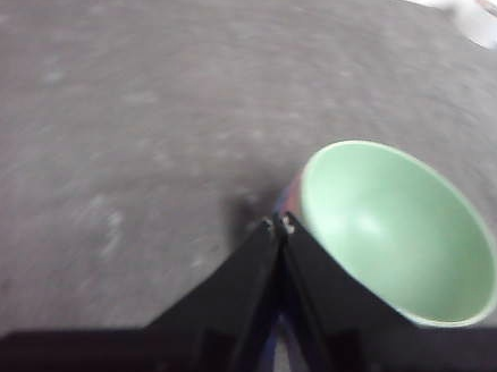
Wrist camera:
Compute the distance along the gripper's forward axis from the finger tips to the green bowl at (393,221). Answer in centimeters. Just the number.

26.3

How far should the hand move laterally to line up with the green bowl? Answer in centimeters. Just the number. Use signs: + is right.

9.5

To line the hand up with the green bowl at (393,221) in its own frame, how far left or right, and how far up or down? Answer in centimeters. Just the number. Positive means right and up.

(9.5, -15.6)

